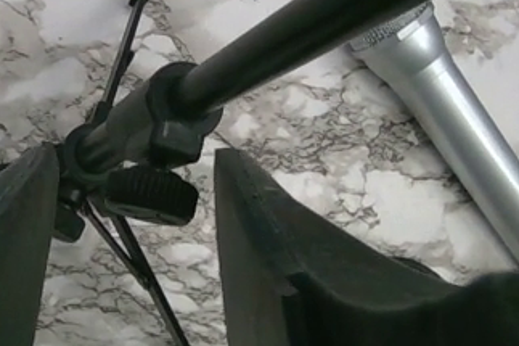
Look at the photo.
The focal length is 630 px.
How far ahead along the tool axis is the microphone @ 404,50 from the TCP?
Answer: Ignoring sideways offset, the microphone @ 404,50 is ahead of the fingertips along the tool axis by 14.8 cm.
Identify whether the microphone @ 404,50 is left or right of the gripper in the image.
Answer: Relative to my fingers, the microphone @ 404,50 is on my right.
